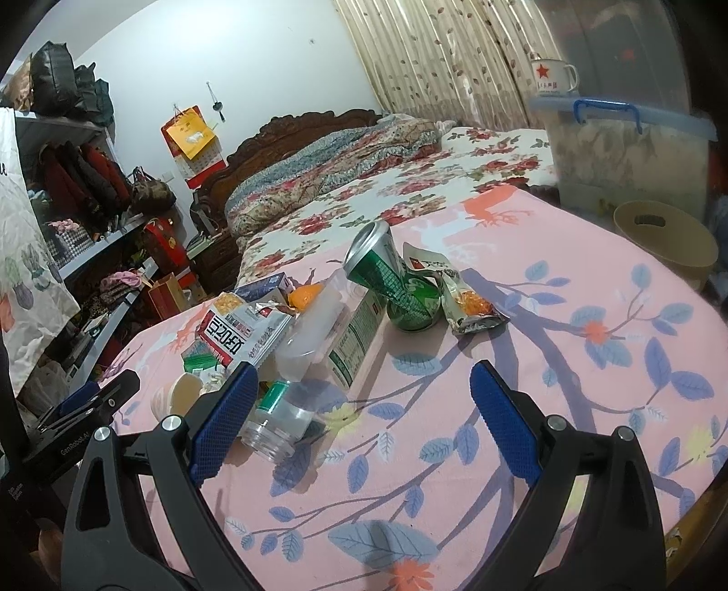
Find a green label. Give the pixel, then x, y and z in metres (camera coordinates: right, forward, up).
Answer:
(275, 395), at (-0.065, 0.190, -0.077)

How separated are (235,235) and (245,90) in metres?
1.458

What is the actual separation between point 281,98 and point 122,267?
181.5 cm

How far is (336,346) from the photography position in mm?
206

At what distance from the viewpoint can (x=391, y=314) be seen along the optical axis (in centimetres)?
26.5

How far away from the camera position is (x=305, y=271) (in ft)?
1.669

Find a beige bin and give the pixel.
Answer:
[664, 245]

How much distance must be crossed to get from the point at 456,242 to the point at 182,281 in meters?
1.977

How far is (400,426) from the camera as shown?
0.628 ft

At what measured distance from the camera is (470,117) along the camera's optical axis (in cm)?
138.8

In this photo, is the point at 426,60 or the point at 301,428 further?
the point at 426,60

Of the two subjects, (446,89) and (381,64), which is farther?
(381,64)

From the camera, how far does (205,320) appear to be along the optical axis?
9.05 inches

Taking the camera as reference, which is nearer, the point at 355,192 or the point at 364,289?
the point at 364,289

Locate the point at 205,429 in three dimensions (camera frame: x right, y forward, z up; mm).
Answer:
(-49, 69, -43)

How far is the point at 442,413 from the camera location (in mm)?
188

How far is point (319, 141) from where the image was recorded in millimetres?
2019

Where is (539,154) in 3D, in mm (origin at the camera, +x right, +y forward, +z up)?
(670, 815, 522)

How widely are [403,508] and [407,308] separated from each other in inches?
6.13
